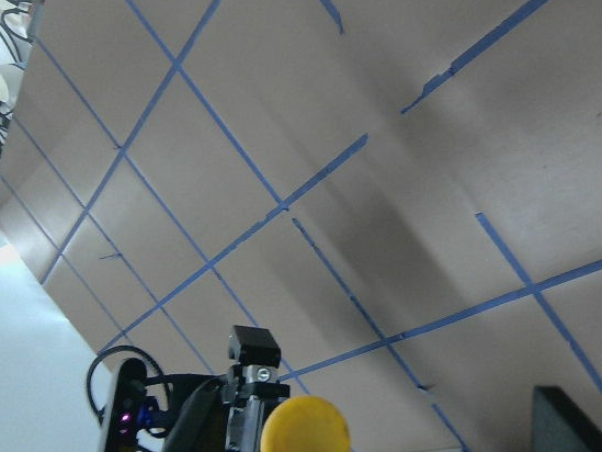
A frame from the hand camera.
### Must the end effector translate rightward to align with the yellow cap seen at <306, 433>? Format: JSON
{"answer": false}

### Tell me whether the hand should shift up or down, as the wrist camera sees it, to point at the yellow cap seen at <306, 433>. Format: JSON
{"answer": "down"}

